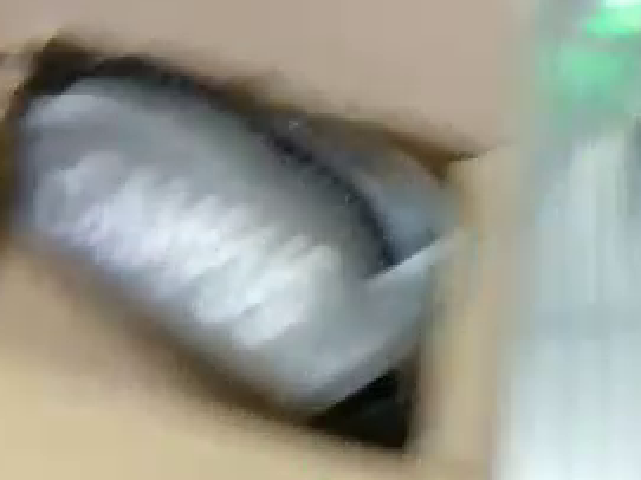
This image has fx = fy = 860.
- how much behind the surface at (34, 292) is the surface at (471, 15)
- 20.0 cm
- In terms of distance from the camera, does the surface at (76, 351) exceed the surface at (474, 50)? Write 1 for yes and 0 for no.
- 0
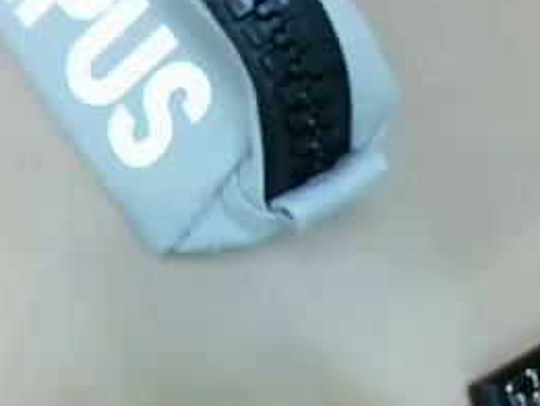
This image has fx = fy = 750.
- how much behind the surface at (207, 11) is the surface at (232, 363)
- 6.3 cm
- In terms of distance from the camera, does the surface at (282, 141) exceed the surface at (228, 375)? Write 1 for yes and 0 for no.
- 0
